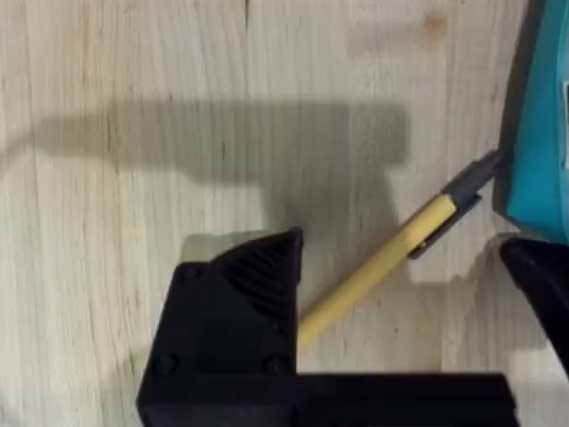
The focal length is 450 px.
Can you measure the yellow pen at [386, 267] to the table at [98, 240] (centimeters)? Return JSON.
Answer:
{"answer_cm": 12.8}
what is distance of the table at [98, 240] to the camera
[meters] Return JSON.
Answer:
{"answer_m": 0.198}
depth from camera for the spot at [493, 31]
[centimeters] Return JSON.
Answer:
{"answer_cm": 20.3}
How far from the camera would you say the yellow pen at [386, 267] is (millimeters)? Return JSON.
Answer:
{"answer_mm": 201}
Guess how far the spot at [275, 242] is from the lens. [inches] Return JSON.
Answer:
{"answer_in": 7.0}
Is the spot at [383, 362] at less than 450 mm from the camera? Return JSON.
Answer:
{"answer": true}
